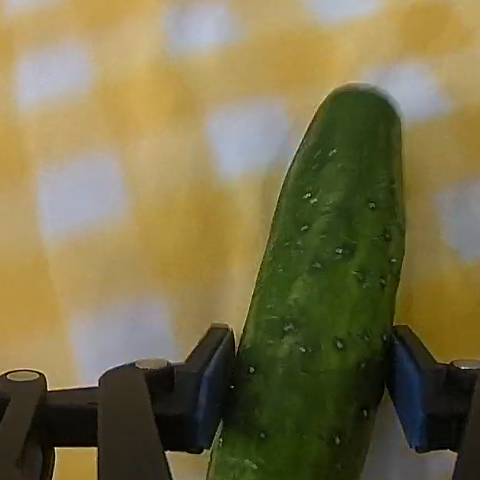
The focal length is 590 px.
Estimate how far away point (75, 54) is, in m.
0.207
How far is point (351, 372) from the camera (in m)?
0.127
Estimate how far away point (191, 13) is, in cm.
22.3
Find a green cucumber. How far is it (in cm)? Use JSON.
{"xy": [310, 363], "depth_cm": 12.5}
